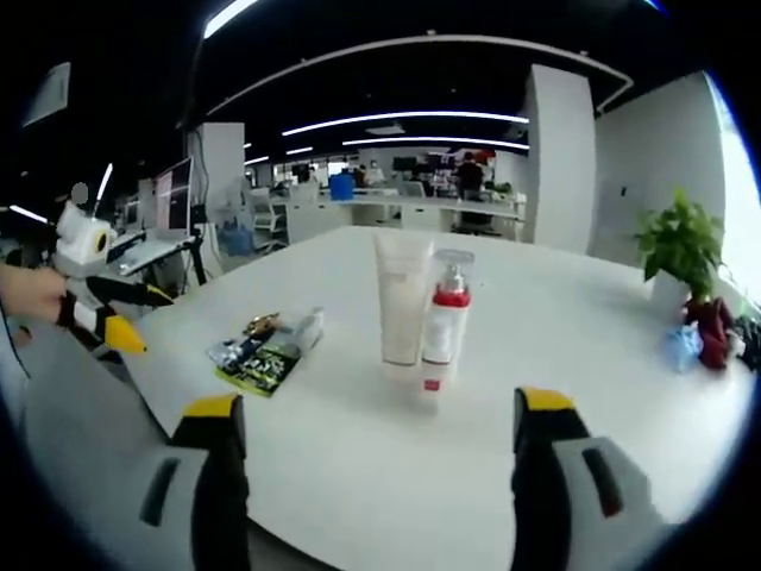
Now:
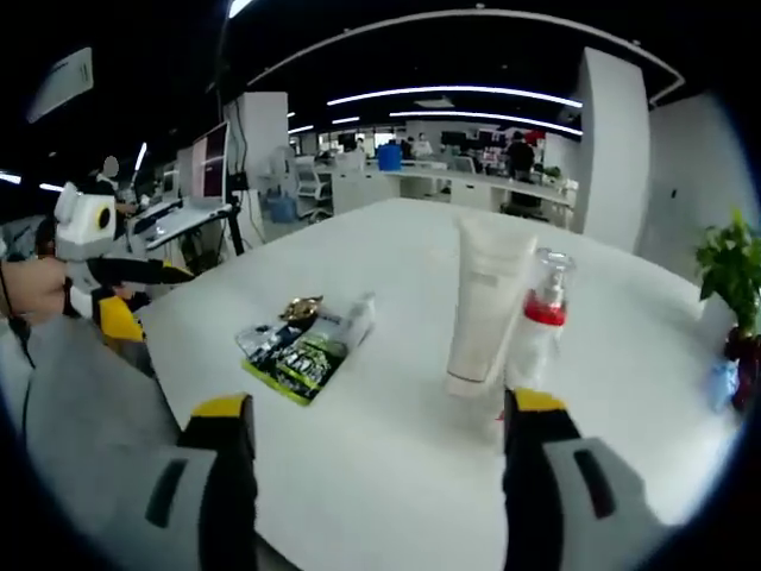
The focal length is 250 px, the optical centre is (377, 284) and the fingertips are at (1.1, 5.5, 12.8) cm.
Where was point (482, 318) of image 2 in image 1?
[399, 309]
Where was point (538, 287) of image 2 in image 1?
[441, 278]
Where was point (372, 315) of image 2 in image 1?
[321, 324]
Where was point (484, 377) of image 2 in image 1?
[414, 360]
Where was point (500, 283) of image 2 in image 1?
[408, 279]
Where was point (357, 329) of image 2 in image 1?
[308, 336]
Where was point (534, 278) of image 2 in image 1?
[436, 271]
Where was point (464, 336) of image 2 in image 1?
[388, 327]
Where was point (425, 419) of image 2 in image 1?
[370, 400]
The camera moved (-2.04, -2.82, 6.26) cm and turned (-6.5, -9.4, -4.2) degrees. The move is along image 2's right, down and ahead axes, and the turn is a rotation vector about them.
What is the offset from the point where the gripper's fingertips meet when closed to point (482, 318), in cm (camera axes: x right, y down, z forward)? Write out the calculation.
Same point in image 1: (399, 309)
Lens distortion: too large to triangulate
Depth by eye: about 18.7 cm
Right of the camera: about 8.4 cm
Down from the camera: about 2.7 cm
From the fingertips = (right, down, depth) - fingertips = (8.4, 2.7, 18.7) - (1.1, 5.5, 12.8) = (7.3, -2.8, 5.9) cm
Between the fingers? no
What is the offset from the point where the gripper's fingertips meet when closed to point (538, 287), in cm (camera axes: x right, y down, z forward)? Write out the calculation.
Same point in image 1: (441, 278)
Lens distortion: too large to triangulate
Depth by eye: about 16.5 cm
Right of the camera: about 12.4 cm
Down from the camera: about 0.2 cm
From the fingertips = (right, down, depth) - fingertips = (12.4, 0.2, 16.5) - (1.1, 5.5, 12.8) = (11.3, -5.3, 3.7) cm
Between the fingers? no
